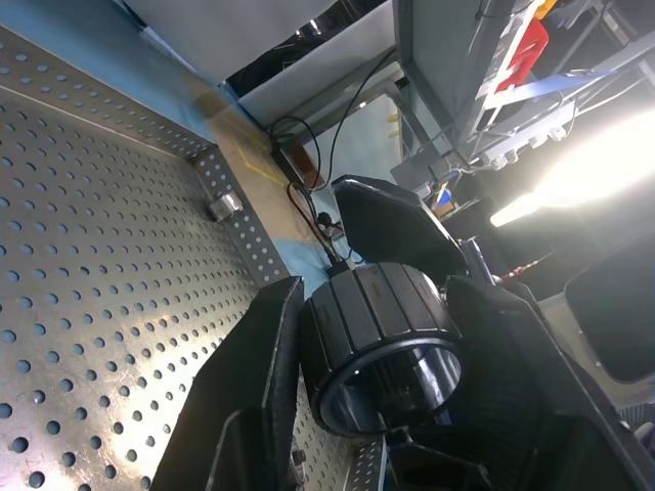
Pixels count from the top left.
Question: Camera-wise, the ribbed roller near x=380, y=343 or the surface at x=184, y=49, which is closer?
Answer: The ribbed roller near x=380, y=343.

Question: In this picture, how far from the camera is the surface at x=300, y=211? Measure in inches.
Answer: 35.4 inches.

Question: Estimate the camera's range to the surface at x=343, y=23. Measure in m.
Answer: 0.936 meters.

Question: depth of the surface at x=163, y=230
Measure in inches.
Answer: 13.2 inches.

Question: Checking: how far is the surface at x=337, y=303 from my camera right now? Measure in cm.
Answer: 8.4 centimeters.

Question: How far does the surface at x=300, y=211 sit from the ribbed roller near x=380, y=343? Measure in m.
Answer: 0.834 meters.

